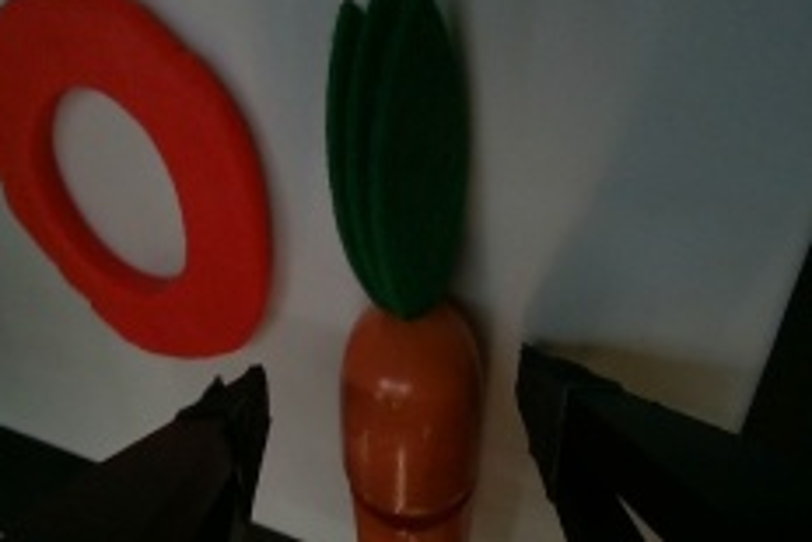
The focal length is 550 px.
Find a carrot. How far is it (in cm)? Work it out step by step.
Location: (411, 452)
Endpoints: (344, 465), (477, 465)
Apparent span = 477 − 344 = 133 px
Real span ≈ 3.5 cm
Depth = focal length × real span ÷ apparent span = 550 × 3.5 ÷ 133 = 14.5 cm
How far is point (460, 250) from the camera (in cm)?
14.5
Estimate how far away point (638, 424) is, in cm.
9.9
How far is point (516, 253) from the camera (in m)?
0.140
